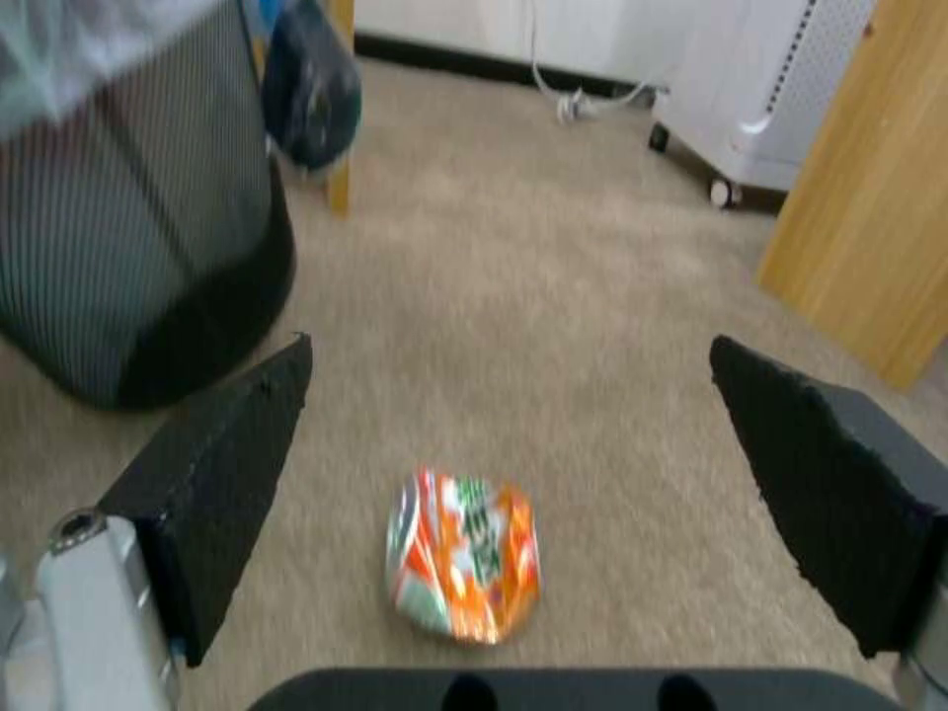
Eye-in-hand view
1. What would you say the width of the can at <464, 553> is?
about 10.3 cm
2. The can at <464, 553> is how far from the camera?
about 32.0 cm
